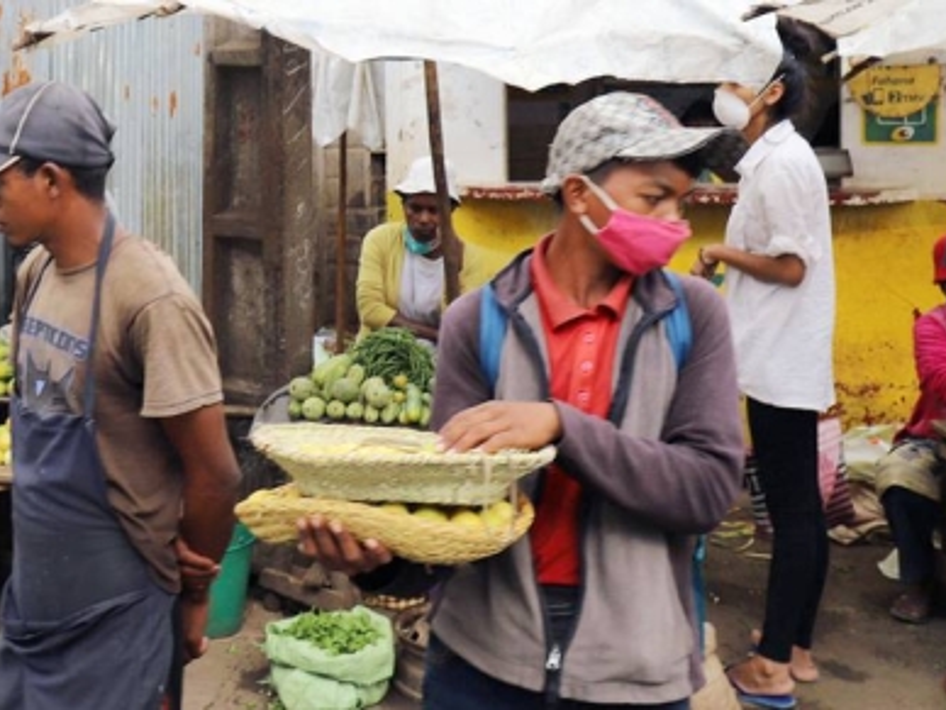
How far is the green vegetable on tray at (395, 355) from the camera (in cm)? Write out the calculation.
Edge pixels: (347, 351), (434, 374)
Real size ~ 36.0 cm
Size in the image = sqrt((434 - 347)**2 + (374 - 351)**2) = 90 px
Focal length ~ 1440 px
Depth = focal length * real size / size in the image = 1440 * 36.0 / 90 = 576.0 cm
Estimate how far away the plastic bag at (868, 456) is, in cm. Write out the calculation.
Edge pixels: (871, 425), (872, 484)
Real size ~ 30.4 cm
Size in the image = sqrt((872 - 871)**2 + (484 - 425)**2) = 59 px
Depth = focal length * real size / size in the image = 1440 * 30.4 / 59 = 742.0 cm
